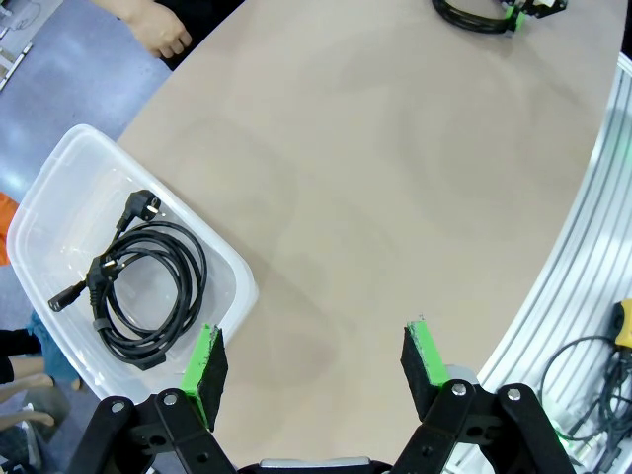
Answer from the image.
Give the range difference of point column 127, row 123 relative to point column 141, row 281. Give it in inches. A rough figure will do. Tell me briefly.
Something like 45 in.
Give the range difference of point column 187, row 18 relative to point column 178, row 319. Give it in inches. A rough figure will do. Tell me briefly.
Something like 9 in.
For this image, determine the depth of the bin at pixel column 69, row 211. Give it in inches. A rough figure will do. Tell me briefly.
Its depth is about 17 in.
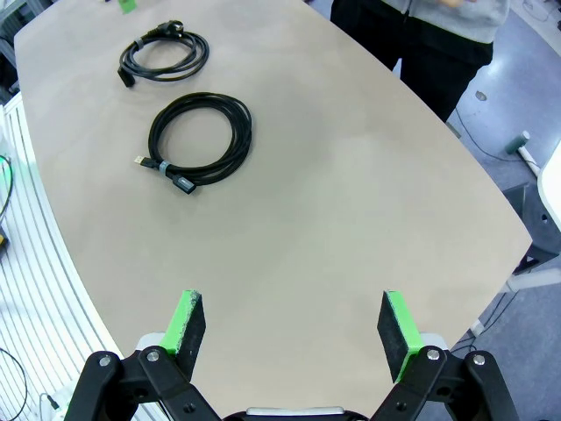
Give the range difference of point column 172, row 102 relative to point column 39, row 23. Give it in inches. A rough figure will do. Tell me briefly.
Something like -5 in.
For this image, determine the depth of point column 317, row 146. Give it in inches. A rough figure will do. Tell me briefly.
Its depth is about 18 in.
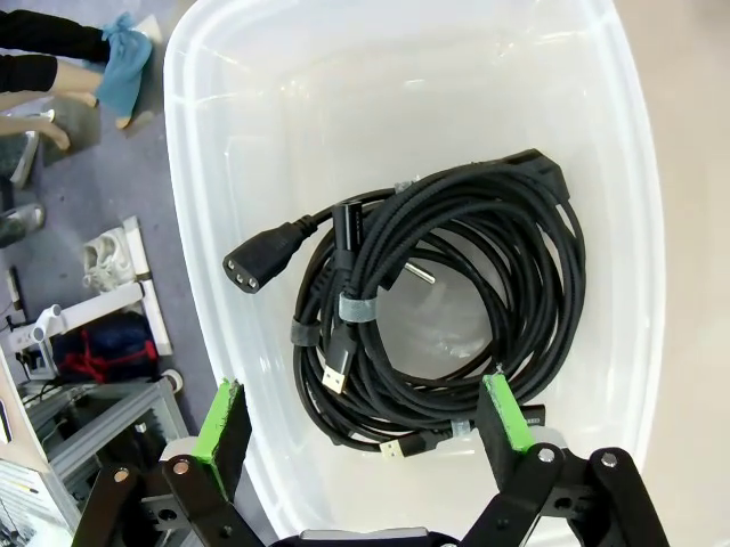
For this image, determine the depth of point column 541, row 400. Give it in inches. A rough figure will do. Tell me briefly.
Its depth is about 11 in.
